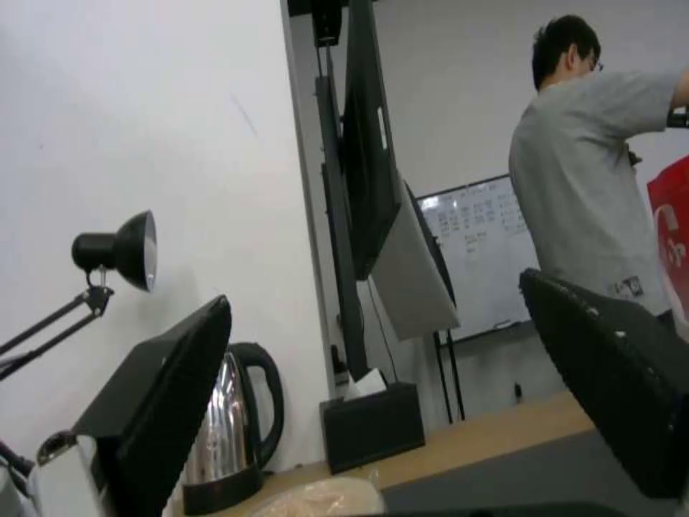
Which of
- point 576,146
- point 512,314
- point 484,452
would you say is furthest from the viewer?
point 512,314

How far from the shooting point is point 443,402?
303.3 centimetres

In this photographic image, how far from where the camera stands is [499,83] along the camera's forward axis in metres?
3.404

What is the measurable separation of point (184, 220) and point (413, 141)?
9.326 ft

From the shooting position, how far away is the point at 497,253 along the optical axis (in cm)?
283.6

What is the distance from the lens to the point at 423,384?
10.005 feet

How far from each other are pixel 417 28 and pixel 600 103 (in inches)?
110.34

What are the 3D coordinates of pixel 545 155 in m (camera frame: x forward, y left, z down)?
(1.183, -0.687, -0.274)

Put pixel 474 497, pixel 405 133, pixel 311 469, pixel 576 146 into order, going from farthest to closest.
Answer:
pixel 405 133 → pixel 576 146 → pixel 311 469 → pixel 474 497

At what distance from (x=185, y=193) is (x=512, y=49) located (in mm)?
3647

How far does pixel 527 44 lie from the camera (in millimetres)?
3411

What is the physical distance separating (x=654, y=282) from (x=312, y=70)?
10.164 feet

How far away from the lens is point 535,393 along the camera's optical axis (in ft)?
9.859

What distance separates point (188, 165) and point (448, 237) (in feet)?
7.665

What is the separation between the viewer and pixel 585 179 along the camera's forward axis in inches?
43.20

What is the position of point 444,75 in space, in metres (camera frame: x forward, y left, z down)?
(3.432, -0.987, -1.390)

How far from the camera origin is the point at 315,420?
0.788 m

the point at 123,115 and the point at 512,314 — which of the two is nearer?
the point at 123,115

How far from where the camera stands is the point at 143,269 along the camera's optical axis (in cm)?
60.2

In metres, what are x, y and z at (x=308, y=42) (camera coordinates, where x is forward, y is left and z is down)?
(3.492, 0.361, -1.665)

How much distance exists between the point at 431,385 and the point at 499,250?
3.411ft

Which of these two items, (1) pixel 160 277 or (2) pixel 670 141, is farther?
(2) pixel 670 141
